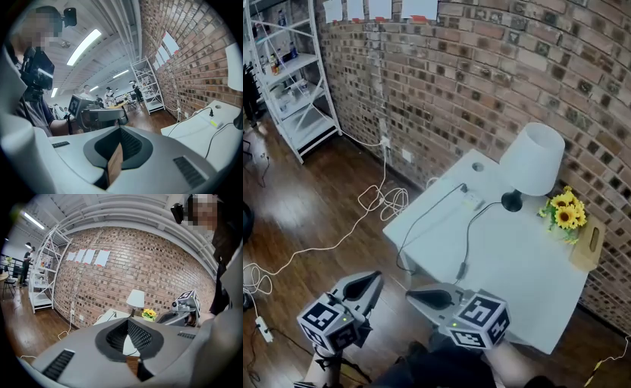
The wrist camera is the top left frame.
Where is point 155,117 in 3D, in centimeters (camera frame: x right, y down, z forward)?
(107.4, 63.7, 155.0)

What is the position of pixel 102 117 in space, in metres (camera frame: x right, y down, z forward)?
(-0.047, 0.054, 0.142)

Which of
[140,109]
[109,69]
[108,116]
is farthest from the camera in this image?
[109,69]

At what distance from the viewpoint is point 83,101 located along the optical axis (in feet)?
0.50

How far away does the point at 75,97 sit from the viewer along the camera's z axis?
0.15m

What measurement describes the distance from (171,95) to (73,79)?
4188 mm

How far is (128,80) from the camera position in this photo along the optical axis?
14.026 feet

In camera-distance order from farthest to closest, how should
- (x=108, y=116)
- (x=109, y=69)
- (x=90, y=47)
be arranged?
(x=109, y=69)
(x=90, y=47)
(x=108, y=116)

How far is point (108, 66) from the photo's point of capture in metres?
3.09

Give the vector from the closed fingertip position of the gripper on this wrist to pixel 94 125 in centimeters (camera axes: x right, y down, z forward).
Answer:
(-7.4, 3.7, 5.0)

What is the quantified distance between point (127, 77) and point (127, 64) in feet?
3.68

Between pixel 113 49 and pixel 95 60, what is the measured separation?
96.7cm

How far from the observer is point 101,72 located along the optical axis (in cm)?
332.5

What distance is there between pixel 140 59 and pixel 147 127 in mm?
3177

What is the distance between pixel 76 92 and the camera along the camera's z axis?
399.1 cm

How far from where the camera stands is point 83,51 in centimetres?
99.3

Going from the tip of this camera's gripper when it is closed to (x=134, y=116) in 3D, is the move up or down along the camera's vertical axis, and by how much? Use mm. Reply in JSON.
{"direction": "down", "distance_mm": 763}

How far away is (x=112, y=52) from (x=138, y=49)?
1160 mm

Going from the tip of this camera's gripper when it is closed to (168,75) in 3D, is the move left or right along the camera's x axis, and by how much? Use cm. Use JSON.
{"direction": "right", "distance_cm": 94.8}

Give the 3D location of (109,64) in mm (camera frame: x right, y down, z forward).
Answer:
(-649, -1867, 3023)

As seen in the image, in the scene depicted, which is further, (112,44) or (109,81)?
(109,81)

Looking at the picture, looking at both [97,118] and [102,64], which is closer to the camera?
[97,118]

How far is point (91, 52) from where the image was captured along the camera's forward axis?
168.8 centimetres

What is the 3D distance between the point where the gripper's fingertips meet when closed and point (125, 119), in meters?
2.35

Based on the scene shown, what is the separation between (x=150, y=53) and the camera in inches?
49.66

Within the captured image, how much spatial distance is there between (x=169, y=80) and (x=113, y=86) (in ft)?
12.64

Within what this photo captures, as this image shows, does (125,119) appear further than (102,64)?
No
